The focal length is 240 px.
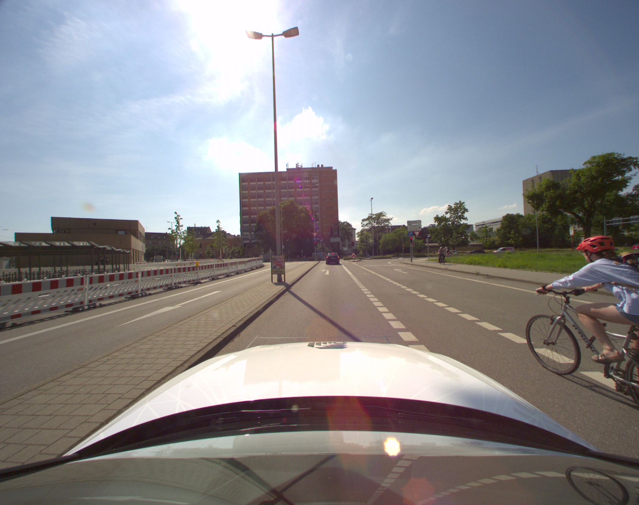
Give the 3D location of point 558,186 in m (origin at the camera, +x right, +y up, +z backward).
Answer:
(28.04, 7.67, -28.60)

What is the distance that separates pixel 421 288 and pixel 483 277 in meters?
6.39

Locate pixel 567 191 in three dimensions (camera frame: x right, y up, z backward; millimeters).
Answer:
(27475, 6562, -26926)

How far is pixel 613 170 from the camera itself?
2482cm

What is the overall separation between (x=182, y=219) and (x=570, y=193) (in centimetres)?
4277

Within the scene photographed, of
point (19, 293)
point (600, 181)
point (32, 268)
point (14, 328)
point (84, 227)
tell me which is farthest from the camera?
point (84, 227)

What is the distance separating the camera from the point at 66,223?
107 ft

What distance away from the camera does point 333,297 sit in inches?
317

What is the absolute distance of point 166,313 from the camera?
632 cm

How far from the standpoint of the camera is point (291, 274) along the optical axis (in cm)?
1550

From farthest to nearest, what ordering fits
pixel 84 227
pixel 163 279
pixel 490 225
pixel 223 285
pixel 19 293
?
pixel 490 225, pixel 84 227, pixel 163 279, pixel 223 285, pixel 19 293

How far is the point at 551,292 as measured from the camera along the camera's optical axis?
8.56 feet

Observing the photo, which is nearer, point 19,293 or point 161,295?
point 19,293

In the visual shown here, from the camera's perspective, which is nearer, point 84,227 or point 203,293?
point 203,293

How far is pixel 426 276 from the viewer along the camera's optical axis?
14317 millimetres

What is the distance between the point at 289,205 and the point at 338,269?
59.5 meters

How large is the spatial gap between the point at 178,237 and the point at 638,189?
335ft

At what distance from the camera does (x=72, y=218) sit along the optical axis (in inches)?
1297

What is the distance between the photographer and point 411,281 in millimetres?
11944

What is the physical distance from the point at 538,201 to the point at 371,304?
35491 mm

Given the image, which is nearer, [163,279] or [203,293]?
[203,293]

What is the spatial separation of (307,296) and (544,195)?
3554cm

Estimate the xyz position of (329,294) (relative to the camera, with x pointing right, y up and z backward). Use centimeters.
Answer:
(21, -155, -867)
